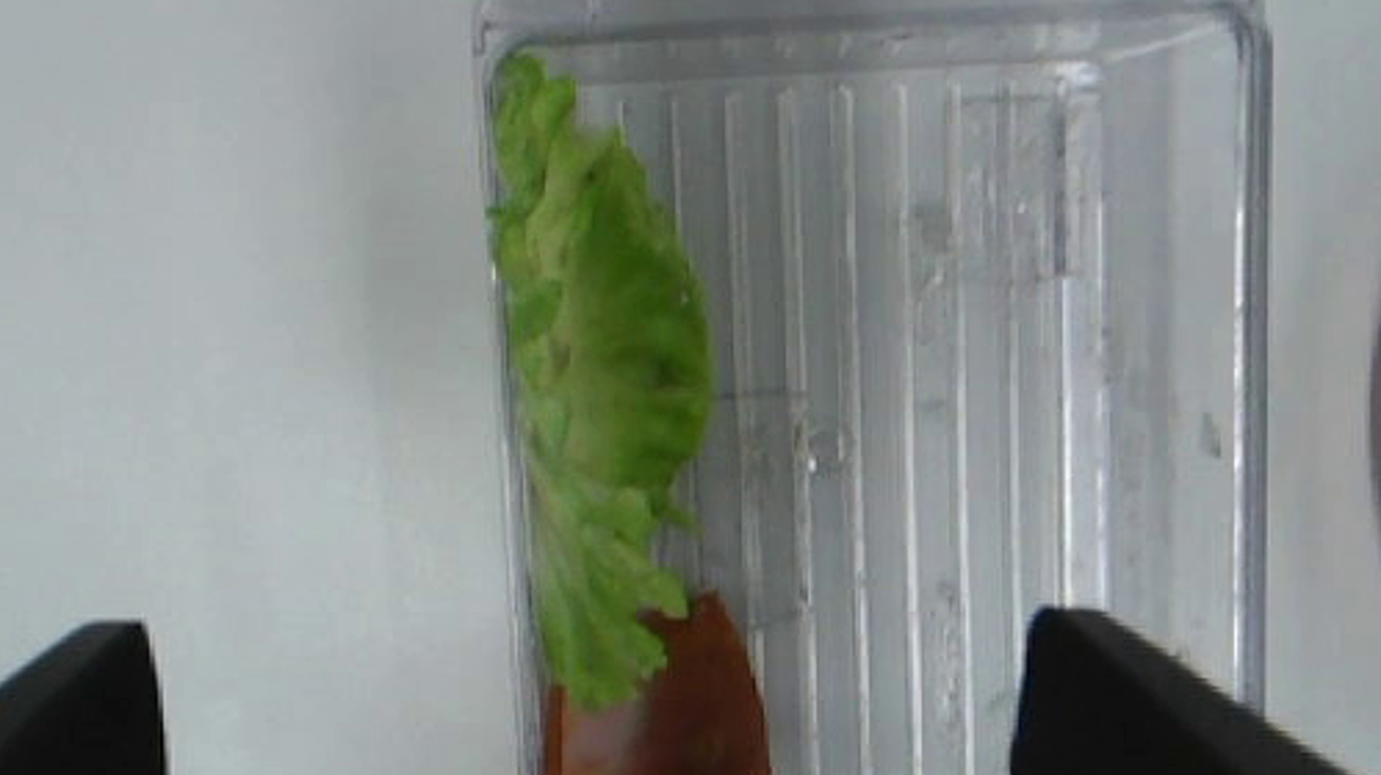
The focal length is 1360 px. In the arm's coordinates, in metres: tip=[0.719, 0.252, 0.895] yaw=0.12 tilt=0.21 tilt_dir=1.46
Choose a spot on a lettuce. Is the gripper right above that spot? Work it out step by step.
Lettuce: at (607, 327)
Going straight down, the gripper lands at: (548, 477)
Gap right in the image ≈ 0.015 m
Gap up in the image ≈ 0.012 m
Image right, in the arm's axes = (cos(yaw), sin(yaw)) = (cos(0.12), sin(0.12)) = (0.993, 0.120)
Image up, in the arm's axes = (-sin(yaw), cos(yaw)) = (-0.120, 0.993)
Move = gap right · image right + gap up · image up = 0.015 · (0.993, 0.120) + 0.012 · (-0.120, 0.993) = (0.013, 0.014) m
Target = tip + move = (0.719, 0.252) + (0.013, 0.014) = (0.732, 0.266) m
Length of the move = √(0.013² + 0.014²) = 0.019 m
Lined up (within 0.02 m)? 0.019 < 0.02, so yes
